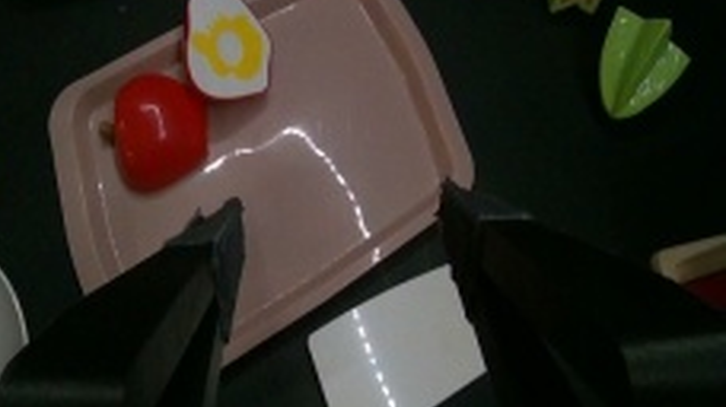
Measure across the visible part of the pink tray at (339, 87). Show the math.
Actual size ≈ 23.4 cm
Opposite edges: (74, 261), (437, 70)
Size in pixels = √((437 - 74)² + (261 - 70)²) = 410 px
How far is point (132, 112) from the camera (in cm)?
28.4
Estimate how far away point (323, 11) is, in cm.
34.5
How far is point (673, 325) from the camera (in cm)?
7.4
